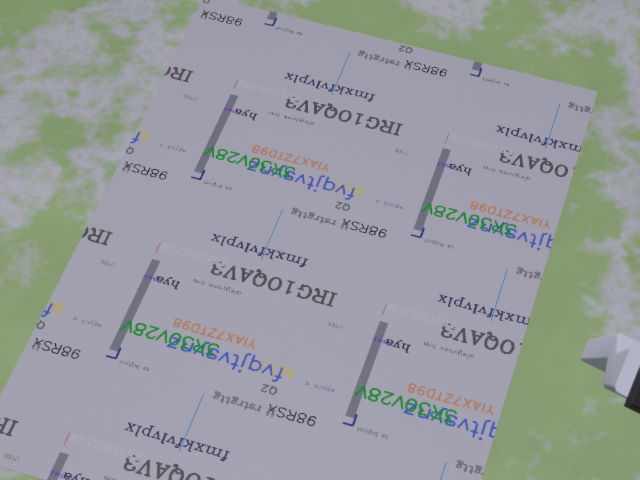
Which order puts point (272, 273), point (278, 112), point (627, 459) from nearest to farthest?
point (627, 459), point (272, 273), point (278, 112)

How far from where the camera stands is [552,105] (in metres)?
0.898

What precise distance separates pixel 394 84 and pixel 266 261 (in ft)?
0.427

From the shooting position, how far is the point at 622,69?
915 millimetres

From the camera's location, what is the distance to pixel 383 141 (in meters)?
0.879

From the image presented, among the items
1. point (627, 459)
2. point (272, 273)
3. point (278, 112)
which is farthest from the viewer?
point (278, 112)

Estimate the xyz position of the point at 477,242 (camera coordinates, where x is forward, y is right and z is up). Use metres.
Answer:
(0.842, 0.074, -0.001)

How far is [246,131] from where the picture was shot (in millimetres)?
881

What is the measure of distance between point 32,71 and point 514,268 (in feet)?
0.866

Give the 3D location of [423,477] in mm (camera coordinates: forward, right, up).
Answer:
(762, 44, -101)

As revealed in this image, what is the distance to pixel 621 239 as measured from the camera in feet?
2.775

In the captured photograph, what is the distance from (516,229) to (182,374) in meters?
0.176

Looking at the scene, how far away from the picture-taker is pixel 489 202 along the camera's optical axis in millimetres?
857

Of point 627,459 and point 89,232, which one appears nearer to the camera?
point 627,459

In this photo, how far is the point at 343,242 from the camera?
840 mm

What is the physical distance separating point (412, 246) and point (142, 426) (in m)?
0.157

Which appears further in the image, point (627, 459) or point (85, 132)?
point (85, 132)

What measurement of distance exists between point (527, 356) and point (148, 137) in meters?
0.217

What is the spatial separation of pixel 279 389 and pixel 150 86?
0.632 ft

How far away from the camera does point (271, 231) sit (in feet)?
2.764

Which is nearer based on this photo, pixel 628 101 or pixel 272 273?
pixel 272 273

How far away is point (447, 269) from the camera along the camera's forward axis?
2.728 feet

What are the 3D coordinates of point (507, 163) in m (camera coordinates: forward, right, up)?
(0.873, 0.091, 0.037)
